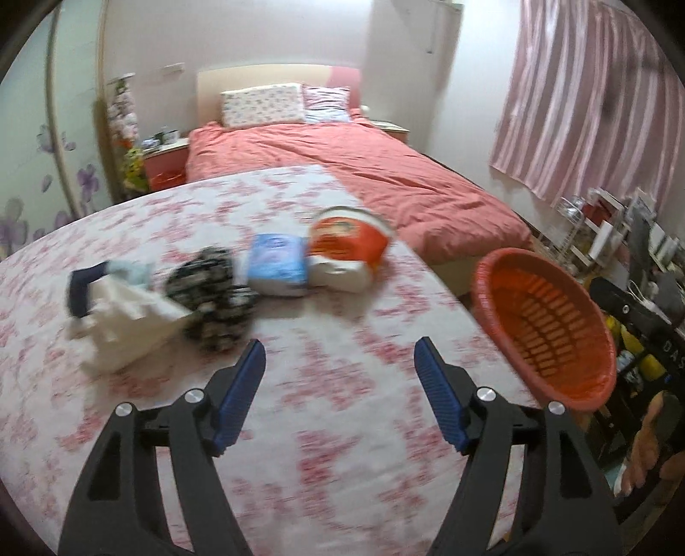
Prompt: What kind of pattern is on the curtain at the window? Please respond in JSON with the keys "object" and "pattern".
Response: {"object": "curtain", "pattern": "vertical stripes"}

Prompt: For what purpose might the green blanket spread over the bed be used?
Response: The bed's cover is coral pink, not green.

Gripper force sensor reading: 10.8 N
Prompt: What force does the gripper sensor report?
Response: 10.8 N

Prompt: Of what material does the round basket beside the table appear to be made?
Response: Plastic

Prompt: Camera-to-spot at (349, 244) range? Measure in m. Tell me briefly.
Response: The depth of the spot at (349, 244) is 0.231 meters.

